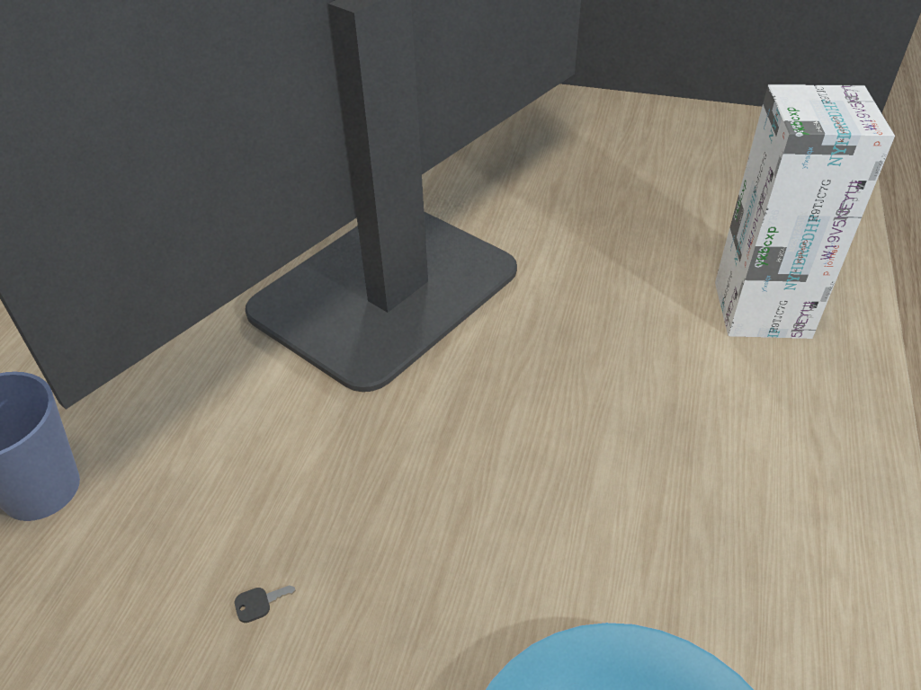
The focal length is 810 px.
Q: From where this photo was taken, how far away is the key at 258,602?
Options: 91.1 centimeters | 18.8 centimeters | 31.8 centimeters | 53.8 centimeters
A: 53.8 centimeters
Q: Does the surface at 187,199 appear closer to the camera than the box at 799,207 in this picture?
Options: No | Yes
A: Yes
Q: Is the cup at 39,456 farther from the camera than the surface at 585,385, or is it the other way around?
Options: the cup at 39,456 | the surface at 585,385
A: the surface at 585,385
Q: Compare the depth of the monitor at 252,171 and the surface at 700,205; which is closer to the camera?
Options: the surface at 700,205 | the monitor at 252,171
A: the monitor at 252,171
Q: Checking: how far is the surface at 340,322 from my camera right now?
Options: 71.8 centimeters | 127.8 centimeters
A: 71.8 centimeters
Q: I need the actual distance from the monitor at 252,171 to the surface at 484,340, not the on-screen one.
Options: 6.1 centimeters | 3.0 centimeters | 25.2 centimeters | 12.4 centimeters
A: 25.2 centimeters
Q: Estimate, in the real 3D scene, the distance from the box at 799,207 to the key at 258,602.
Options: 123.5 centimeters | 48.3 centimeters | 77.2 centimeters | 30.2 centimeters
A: 48.3 centimeters
